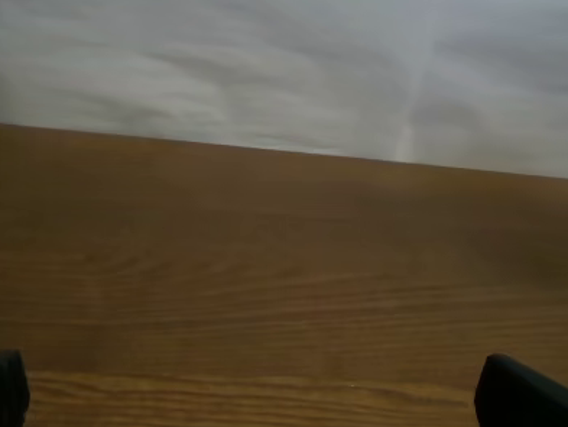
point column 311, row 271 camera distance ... 42.5cm
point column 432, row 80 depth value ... 63.2cm
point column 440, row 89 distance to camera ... 63.9cm
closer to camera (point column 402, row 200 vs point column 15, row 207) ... point column 15, row 207
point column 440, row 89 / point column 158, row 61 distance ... 37.0cm
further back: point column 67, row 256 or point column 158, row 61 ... point column 158, row 61
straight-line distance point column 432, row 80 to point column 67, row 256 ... 50.0cm
